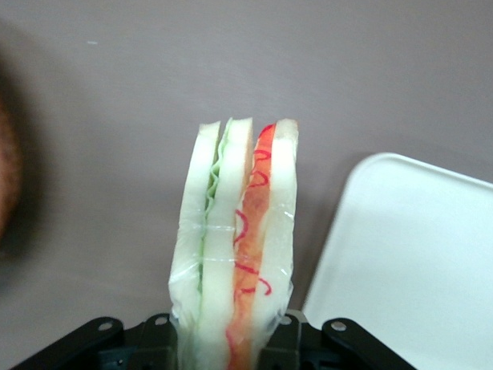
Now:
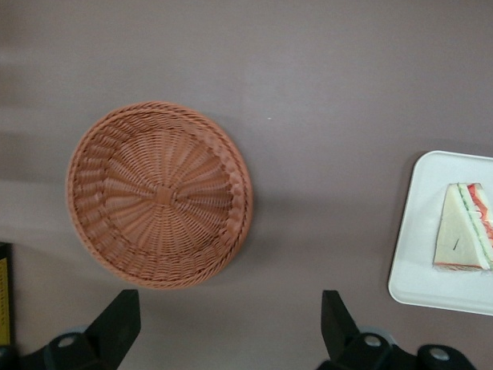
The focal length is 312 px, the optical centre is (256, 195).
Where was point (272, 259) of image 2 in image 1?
[77, 306]
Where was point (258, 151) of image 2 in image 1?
[66, 103]
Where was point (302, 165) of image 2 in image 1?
[146, 143]
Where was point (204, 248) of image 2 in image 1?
out of view
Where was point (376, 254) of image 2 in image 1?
hidden
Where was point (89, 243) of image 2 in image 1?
out of view
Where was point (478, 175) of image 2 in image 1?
[460, 212]
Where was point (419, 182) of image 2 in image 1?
[355, 208]
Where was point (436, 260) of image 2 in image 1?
hidden
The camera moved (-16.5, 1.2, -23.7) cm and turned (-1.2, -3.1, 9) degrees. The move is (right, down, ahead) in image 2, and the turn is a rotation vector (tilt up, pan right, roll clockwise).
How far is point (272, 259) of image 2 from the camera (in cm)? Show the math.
Same point in image 1: (77, 306)
Lens distortion: small
Without the rotation = (77, 306) rotated by (1.2, 3.1, -9) degrees = (118, 320)
Shift in x = 118 - 272 = -154 px
Pixels from centre = 118 - 256 = -138 px
Depth = (focal length · move right - pixels from centre · move ahead) / shift = (312 · (-16.5) - (-138) · (-23.7)) / (-154) = (-5148 - 3270.6) / (-154) = -8418.6 / (-154) = 54.7 cm
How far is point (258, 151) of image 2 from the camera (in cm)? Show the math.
Same point in image 1: (66, 103)
Lens distortion: small
Without the rotation = (66, 103) rotated by (1.2, 3.1, -9) degrees = (75, 128)
Shift in x = 75 - 258 = -183 px
Pixels from centre = 75 - 256 = -181 px
Depth = (focal length · move right - pixels from centre · move ahead) / shift = (312 · (-16.5) - (-181) · (-23.7)) / (-183) = (-5148 - 4289.7) / (-183) = -9437.7 / (-183) = 51.6 cm
